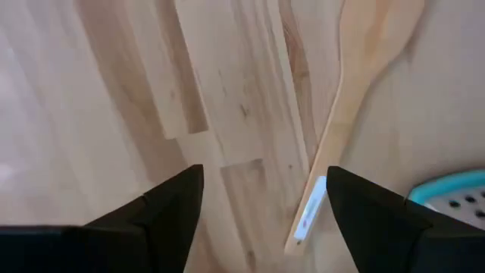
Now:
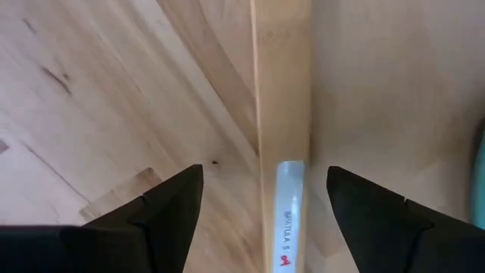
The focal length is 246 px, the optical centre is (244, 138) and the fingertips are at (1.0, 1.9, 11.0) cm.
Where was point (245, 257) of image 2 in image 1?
[284, 218]
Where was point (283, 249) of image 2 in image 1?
[306, 218]
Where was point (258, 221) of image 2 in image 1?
[297, 201]
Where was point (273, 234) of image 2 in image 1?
[303, 209]
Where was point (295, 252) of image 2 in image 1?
[311, 222]
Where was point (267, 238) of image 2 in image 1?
[299, 210]
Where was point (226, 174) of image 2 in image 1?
[292, 173]
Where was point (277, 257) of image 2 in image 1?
[301, 221]
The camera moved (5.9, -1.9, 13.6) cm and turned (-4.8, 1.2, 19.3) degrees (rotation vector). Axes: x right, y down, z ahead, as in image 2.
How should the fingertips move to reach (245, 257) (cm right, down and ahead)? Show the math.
Match in image 1: (284, 218)
Lens distortion: small
Without the rotation = (284, 218) rotated by (4.8, -1.2, -19.3) degrees = (298, 180)
Parallax in y = 180 - 257 = -77 px
Pixels from centre = 180 - 138 = 42 px
Depth = (focal length * move down - pixels from centre * move ahead) / parallax = (246 * (-1.9) - 42 * 13.6) / (-77) = (-467.4 - 571.2) / (-77) = -1038.6 / (-77) = 13.5 cm
Right of the camera = (x - centre x) * depth / focal length = (245 - 244) * 13.5 / 246 = 0.1 cm
Down from the camera = (y - centre y) * depth / focal length = (257 - 138) * 13.5 / 246 = 6.5 cm
From the fingertips = (right, down, depth) - fingertips = (0.1, 6.5, 13.5) - (1.0, 1.9, 11.0) = (-0.9, 4.6, 2.5) cm
Would closing now pinch that exact spot? no
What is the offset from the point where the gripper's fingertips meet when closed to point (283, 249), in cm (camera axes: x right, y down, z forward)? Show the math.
Match in image 1: (306, 218)
Lens distortion: small
Without the rotation = (306, 218) rotated by (4.8, -1.2, -19.3) degrees = (318, 172)
Parallax in y = 172 - 249 = -77 px
Pixels from centre = 172 - 138 = 34 px
Depth = (focal length * move down - pixels from centre * move ahead) / parallax = (246 * (-1.9) - 34 * 13.6) / (-77) = (-467.4 - 462.4) / (-77) = -929.8 / (-77) = 12.1 cm
Right of the camera = (x - centre x) * depth / focal length = (283 - 244) * 12.1 / 246 = 1.9 cm
Down from the camera = (y - centre y) * depth / focal length = (249 - 138) * 12.1 / 246 = 5.5 cm
From the fingertips = (right, down, depth) - fingertips = (1.9, 5.5, 12.1) - (1.0, 1.9, 11.0) = (0.9, 3.6, 1.1) cm
Would closing now pinch that exact spot? no
